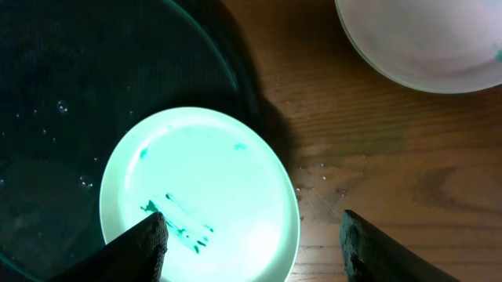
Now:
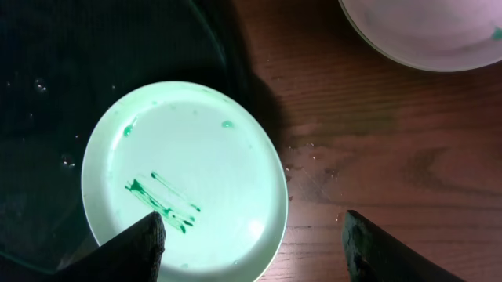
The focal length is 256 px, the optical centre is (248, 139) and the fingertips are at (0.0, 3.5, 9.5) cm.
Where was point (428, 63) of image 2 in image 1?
[432, 86]
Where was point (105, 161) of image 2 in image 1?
[122, 182]
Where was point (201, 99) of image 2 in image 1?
[214, 123]
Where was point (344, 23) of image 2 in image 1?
[350, 48]
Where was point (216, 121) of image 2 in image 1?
[228, 143]
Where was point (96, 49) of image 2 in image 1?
[115, 77]
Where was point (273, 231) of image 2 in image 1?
[286, 251]
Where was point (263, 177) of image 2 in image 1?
[275, 197]
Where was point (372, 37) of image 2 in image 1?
[377, 62]
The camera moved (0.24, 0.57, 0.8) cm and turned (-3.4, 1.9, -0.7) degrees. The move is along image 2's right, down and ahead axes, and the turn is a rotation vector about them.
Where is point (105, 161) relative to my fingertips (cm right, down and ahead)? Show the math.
In image 1: (122, 182)
Lens distortion: small
Without the rotation = (122, 182) rotated by (3.4, -1.9, 0.7) degrees = (112, 166)
Shift in x = 112 − 105 = 7 px, too small to triangulate
Estimated depth ≈ 23.1 cm
Right of the camera ≈ -13.1 cm
Down from the camera ≈ 2.0 cm
From the fingertips = (right, down, depth) − fingertips = (-13.1, 2.0, 23.1) − (0.0, 3.5, 9.5) = (-13.1, -1.5, 13.6) cm
Between the fingers? no
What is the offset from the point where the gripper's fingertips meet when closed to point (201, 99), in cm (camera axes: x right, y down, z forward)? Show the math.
In image 1: (214, 123)
Lens distortion: small
Without the rotation = (214, 123) rotated by (3.4, -1.9, 0.7) degrees = (205, 107)
Shift in y = 107 − 99 = 8 px, too small to triangulate
Estimated depth ≈ 20.7 cm
Right of the camera = (x − centre x) × depth ÷ focal length = (201 − 248) × 20.7 ÷ 256 = -3.8 cm
Down from the camera = (y − centre y) × depth ÷ focal length = (99 − 139) × 20.7 ÷ 256 = -3.2 cm
From the fingertips = (right, down, depth) − fingertips = (-3.8, -3.2, 20.7) − (0.0, 3.5, 9.5) = (-3.8, -6.7, 11.2) cm
Between the fingers? no
